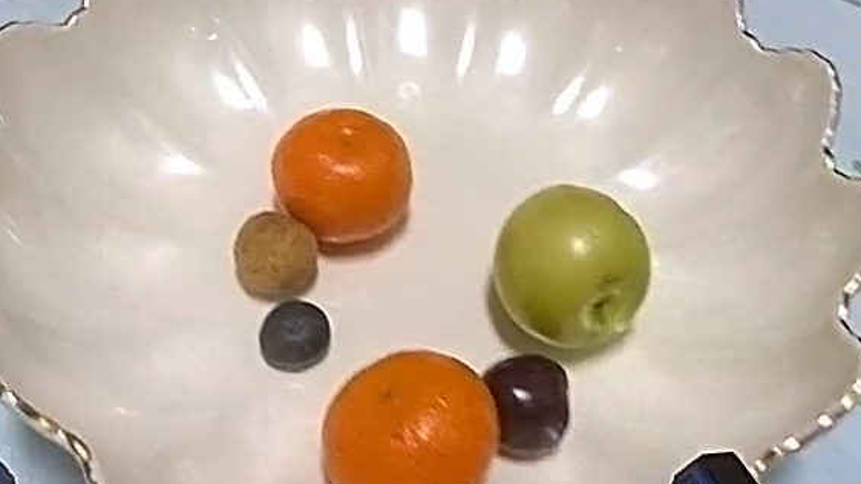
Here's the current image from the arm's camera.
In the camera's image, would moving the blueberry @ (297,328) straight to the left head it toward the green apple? no
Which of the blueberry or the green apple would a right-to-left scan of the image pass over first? the green apple
